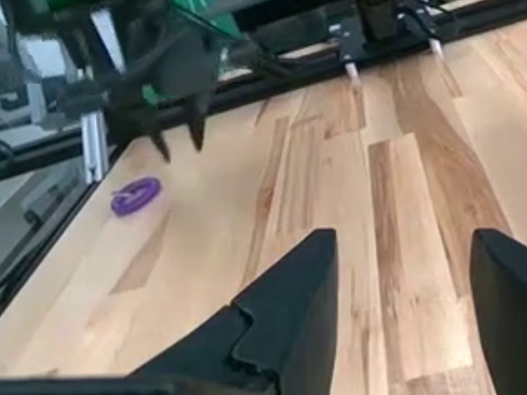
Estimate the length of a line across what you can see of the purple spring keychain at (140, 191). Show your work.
True size ≈ 5.3 cm
Endpoints: (112, 210), (158, 180)
Size in the image = √((158 - 112)² + (210 - 180)²) = 55 px
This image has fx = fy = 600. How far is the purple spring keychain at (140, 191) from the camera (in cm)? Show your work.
Distance from the camera = focal length · true size / size in the image = 600 · 5.3 / 55 = 57.8 cm
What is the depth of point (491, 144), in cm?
47.1
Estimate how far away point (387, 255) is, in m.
0.386
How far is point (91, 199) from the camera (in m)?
0.630
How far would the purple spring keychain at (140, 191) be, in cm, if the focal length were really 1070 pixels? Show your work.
Distance from the camera = focal length · true size / size in the image = 1070 · 5.3 / 55 = 103.1 cm
